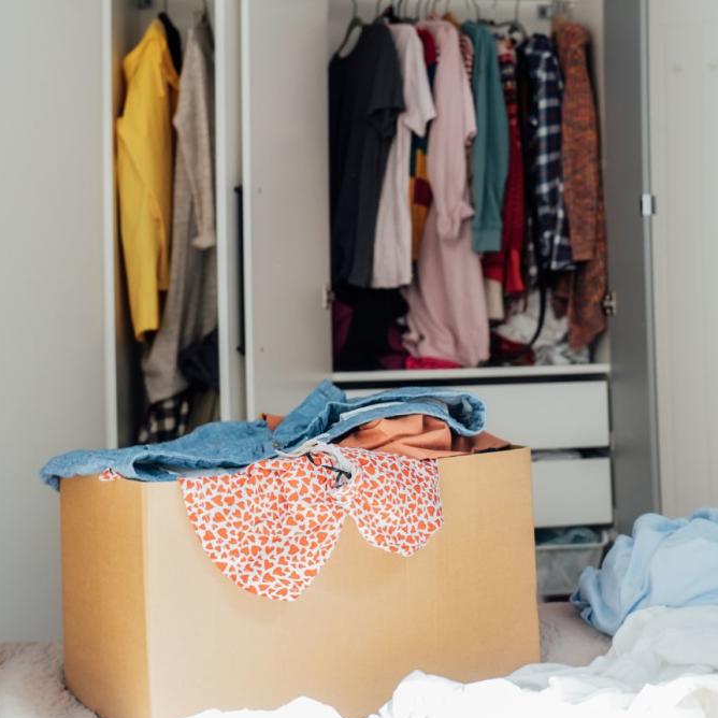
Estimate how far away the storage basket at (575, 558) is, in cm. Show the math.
Edges: (536, 545), (612, 544)
Real size ≈ 21.6 cm
Size in the image = √((612 − 536)² + (545 − 544)²) = 76 px
Focal length ≈ 910 px
Depth = focal length × real size ÷ size in the image = 910 × 21.6 ÷ 76 = 258.6 cm
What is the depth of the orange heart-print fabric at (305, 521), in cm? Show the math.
Edges: (201, 546), (441, 492)
Real size ≈ 26.7 cm
Size in the image = √((441 − 201)² + (546 − 492)²) = 246 px
Depth = focal length × real size ÷ size in the image = 910 × 26.7 ÷ 246 = 98.8 cm
